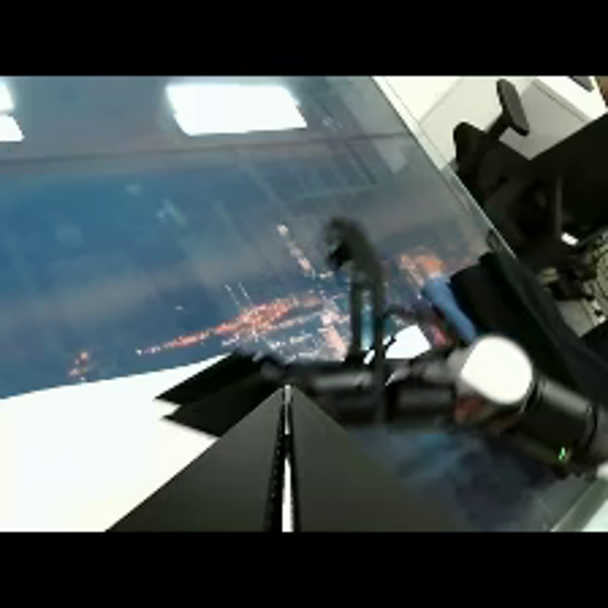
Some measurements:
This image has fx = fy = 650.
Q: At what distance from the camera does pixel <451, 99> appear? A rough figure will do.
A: About 2408 millimetres.
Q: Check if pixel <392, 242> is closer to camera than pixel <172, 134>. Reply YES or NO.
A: NO
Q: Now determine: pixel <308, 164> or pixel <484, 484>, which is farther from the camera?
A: Pixel <308, 164> lies farther out.
